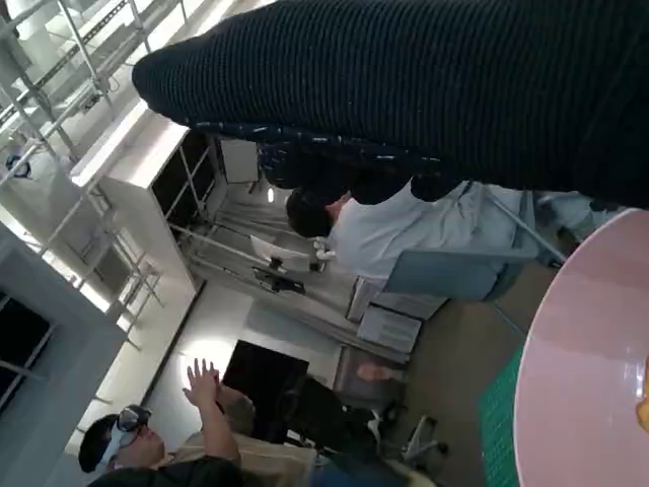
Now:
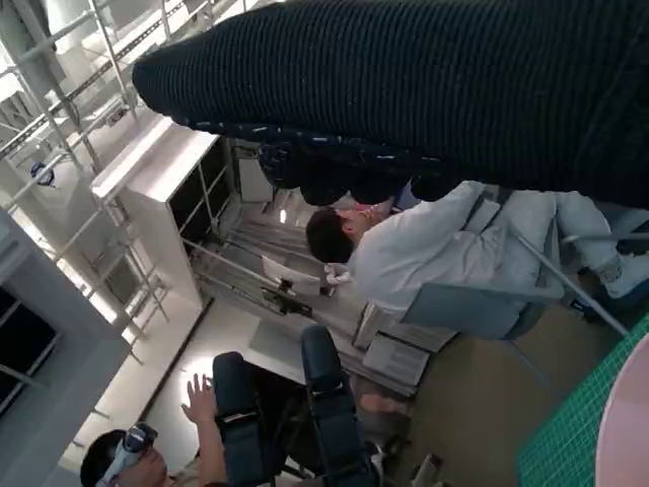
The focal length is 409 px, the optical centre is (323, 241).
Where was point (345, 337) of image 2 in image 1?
[338, 310]
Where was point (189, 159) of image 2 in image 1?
[168, 143]
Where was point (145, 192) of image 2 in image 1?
[126, 178]
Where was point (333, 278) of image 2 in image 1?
[323, 254]
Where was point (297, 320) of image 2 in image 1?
[290, 296]
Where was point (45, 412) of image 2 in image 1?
[46, 402]
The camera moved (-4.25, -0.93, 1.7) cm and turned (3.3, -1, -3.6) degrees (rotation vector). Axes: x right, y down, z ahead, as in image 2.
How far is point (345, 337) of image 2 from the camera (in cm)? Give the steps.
Match in image 1: (338, 310)
Lens distortion: small
Corrected for the turn = (338, 310) rotated by (-3.3, 1, 3.6) degrees = (340, 336)
Disparity in x = 340 − 345 = -5 px, too small to triangulate
Depth ≈ 428.4 cm
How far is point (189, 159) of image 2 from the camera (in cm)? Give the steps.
Match in image 1: (168, 143)
Lens distortion: small
Corrected for the turn = (168, 143) rotated by (-3.3, 1, 3.6) degrees = (184, 159)
Disparity in x = 184 − 189 = -5 px, too small to triangulate
Depth ≈ 320.5 cm
